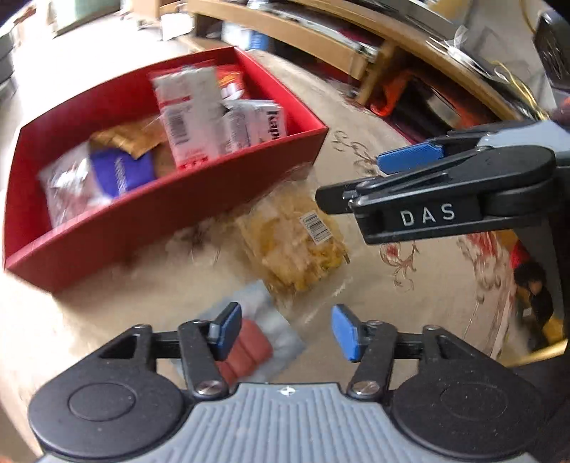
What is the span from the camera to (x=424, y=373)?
0.061 m

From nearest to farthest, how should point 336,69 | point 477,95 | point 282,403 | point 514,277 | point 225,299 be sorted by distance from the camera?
point 282,403 → point 225,299 → point 514,277 → point 477,95 → point 336,69

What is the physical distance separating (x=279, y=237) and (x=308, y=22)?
1.806 feet

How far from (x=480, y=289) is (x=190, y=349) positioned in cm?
33.1

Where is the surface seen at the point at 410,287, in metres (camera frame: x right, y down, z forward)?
(0.121, 0.040, 0.240)

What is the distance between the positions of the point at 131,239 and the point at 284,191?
0.128 metres

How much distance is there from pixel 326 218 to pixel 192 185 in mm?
109

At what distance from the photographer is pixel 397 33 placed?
33.3cm

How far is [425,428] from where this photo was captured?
41 millimetres

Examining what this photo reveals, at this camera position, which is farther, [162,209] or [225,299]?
[225,299]

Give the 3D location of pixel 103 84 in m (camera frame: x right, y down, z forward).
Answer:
(-0.194, -0.171, 0.189)

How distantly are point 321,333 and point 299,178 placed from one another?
13.0 centimetres

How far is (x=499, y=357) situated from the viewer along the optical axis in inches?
9.06

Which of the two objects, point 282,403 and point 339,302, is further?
point 339,302

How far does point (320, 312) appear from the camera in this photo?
0.693ft

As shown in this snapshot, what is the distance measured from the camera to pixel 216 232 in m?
0.220

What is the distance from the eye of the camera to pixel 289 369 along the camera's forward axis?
0.187m

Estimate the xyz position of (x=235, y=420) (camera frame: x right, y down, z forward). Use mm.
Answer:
(-12, 38, 49)

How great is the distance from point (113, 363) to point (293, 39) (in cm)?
63.7

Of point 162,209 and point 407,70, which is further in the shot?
point 407,70

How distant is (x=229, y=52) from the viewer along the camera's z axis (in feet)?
0.820

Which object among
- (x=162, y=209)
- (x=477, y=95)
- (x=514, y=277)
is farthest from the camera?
(x=477, y=95)

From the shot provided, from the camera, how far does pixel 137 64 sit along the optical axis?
771 mm
